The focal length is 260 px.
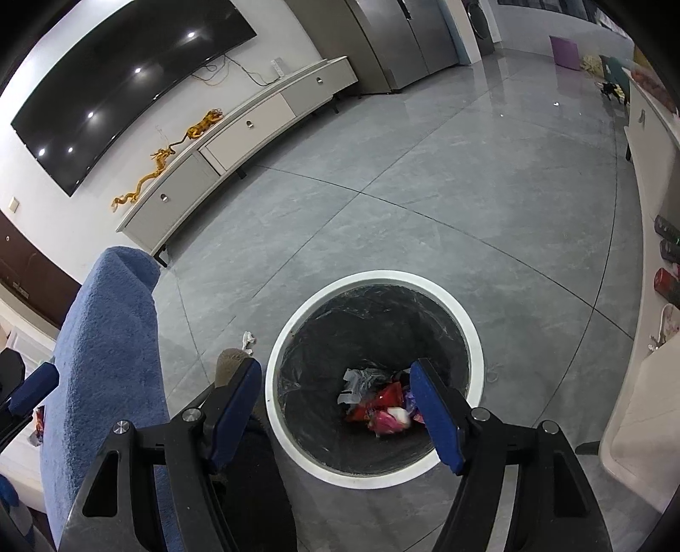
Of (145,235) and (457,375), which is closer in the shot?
(457,375)

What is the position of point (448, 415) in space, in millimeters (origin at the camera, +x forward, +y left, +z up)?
(75, -38, -40)

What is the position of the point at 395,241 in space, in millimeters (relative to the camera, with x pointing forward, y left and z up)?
(692, -163, 147)

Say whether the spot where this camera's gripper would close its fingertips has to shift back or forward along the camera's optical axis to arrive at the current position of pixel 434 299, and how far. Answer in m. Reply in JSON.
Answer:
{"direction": "forward", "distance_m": 0.149}

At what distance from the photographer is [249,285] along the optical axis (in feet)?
2.841

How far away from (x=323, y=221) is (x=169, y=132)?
128.1 centimetres

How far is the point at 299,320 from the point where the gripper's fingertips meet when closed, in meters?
0.216

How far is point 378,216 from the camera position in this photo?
77.3 centimetres

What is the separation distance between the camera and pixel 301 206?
99.0 cm

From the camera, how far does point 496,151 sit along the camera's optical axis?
716mm

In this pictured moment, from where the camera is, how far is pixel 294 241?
0.880 metres

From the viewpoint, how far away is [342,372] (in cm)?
43.0

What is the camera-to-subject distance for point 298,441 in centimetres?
25.9

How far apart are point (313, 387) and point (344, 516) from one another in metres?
0.313

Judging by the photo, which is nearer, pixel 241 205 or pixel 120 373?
pixel 120 373

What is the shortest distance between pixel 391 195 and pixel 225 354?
2.261 feet

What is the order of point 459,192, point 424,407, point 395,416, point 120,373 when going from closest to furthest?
point 424,407 → point 120,373 → point 395,416 → point 459,192

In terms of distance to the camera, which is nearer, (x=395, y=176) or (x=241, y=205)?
(x=395, y=176)

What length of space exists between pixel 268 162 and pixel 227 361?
1.338m

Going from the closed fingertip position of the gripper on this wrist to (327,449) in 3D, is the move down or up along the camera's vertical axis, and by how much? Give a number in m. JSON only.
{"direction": "down", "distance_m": 0.148}

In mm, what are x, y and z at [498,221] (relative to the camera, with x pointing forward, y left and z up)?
(580, -436, 200)

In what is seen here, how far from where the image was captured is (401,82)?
4.184ft

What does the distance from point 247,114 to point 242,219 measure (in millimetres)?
689

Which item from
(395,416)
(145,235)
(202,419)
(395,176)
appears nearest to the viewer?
(202,419)

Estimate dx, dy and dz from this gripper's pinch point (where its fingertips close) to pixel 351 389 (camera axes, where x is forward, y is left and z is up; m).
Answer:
(0.269, -0.024, -0.113)

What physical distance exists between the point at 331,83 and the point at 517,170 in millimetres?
1380

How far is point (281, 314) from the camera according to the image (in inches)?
28.71
